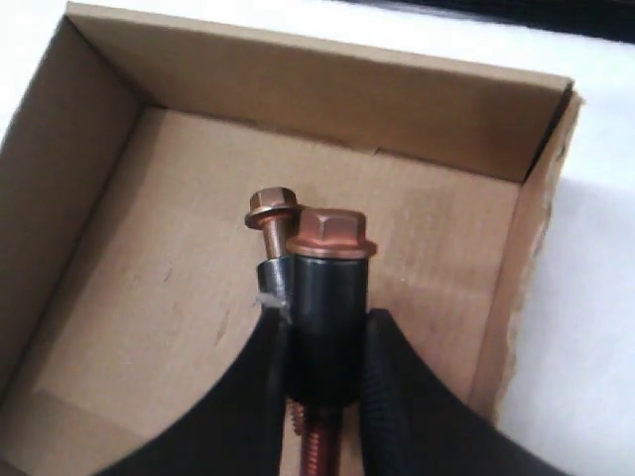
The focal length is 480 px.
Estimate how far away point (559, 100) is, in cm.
11.3
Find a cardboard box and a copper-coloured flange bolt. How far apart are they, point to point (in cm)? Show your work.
Cardboard box: at (153, 121), depth ≈ 18.2 cm
Copper-coloured flange bolt: at (331, 233), depth ≈ 10.5 cm
Difference in the image plane ≈ 7.7 cm
Depth difference = 18.2 - 10.5 = 7.7 cm
Distance = √(difference in the image plane² + depth difference²) = √(7.7² + 7.7²) = 10.9 cm
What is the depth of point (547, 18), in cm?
17.3
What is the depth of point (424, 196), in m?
0.156
